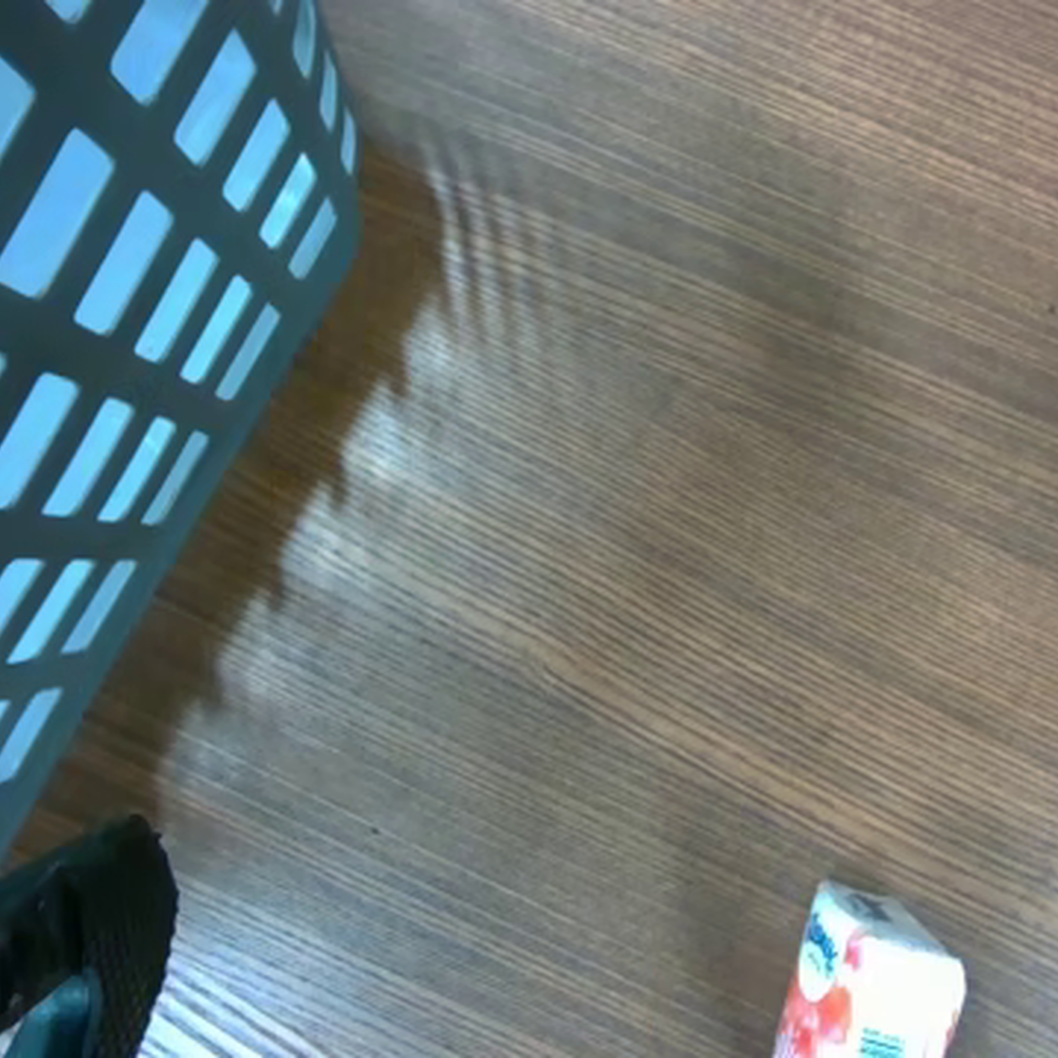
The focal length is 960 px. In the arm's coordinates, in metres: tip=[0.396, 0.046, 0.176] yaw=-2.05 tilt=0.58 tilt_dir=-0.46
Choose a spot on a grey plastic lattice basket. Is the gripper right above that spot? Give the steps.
Grey plastic lattice basket: pixel (36, 210)
Where the gripper would land: (651, 727)
Offset right in the picture ≈ -0.093 m
Offset up in the picture ≈ 0.087 m
Picture right, in the arm's axes = (cos(yaw), sin(yaw)) = (cos(-2.05), sin(-2.05)) = (-0.461, -0.887)
Picture up, in the arm's axes = (-sin(yaw), cos(yaw)) = (0.887, -0.461)
Move = offset right × picture right + offset up × picture up = -0.093 × (-0.461, -0.887) + 0.087 × (0.887, -0.461) = (0.120, 0.042) m
Target = tip + move = (0.396, 0.046) + (0.120, 0.042) = (0.516, 0.088) m
Length of the move = √(0.120² + 0.042²) = 0.127 m
Lined up (within 0.02 m)? 0.127 ≥ 0.02, so no
